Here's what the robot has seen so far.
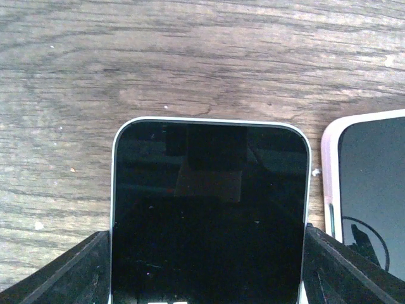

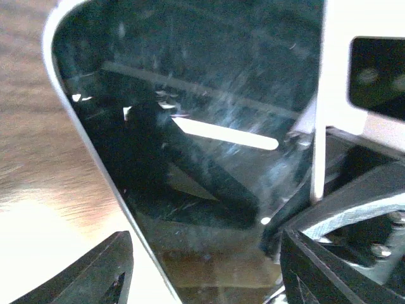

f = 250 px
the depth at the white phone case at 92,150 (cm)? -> 14.1
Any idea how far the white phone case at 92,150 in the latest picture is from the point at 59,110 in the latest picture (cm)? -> 2.7
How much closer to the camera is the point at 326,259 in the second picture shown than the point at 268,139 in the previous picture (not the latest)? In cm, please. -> 2.2
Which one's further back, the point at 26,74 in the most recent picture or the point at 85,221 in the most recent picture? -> point at 85,221 in the most recent picture
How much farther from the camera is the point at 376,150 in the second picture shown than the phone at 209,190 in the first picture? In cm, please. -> 4.2
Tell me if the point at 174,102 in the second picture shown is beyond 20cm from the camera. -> No.
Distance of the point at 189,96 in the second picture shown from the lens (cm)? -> 16.2
